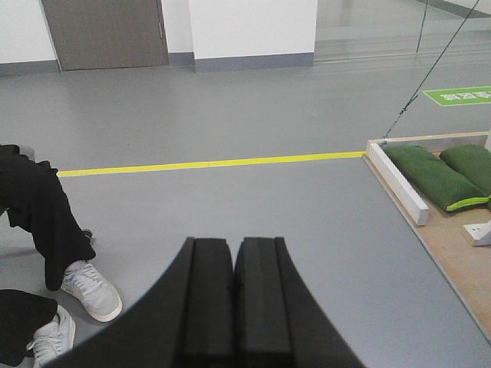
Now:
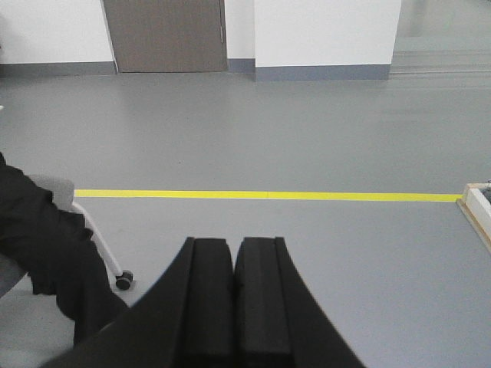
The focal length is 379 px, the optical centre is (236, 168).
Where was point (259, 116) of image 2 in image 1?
[200, 102]
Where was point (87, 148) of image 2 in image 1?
[37, 138]
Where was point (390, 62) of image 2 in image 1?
[313, 51]
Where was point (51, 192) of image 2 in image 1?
[17, 147]
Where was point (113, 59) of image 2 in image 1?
[55, 58]
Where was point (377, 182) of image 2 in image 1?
[301, 147]
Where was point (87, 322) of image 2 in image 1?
[57, 249]
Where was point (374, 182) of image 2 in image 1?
[298, 146]
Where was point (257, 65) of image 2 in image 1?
[196, 58]
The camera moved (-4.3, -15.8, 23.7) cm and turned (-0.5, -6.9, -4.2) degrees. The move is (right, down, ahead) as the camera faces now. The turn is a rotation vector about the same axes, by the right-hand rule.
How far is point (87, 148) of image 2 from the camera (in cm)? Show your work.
In image 1: (37, 138)
Lens distortion: small
With the camera's turn undone = (37, 138) rotated by (0.5, 6.9, 4.2) degrees = (94, 124)
Shift in y = 124 − 148 = -24 px
Pixels from centre = 124 − 168 = -44 px
Depth = (focal length × move down − pixels from centre × move ahead) / shift = (379 × (-15.8) − (-44) × 23.7) / (-24) = (-5988.2 − (-1042.8)) / (-24) = -4945.4 / (-24) = 206.1 cm
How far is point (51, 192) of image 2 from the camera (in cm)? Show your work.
In image 1: (17, 147)
Lens distortion: small
With the camera's turn undone = (17, 147) rotated by (0.5, 6.9, 4.2) degrees = (76, 132)
Shift in y = 132 − 192 = -60 px
Pixels from centre = 132 − 168 = -36 px
Depth = (focal length × move down − pixels from centre × move ahead) / shift = (379 × (-15.8) − (-36) × 23.7) / (-60) = (-5988.2 − (-853.2)) / (-60) = -5135 / (-60) = 85.6 cm
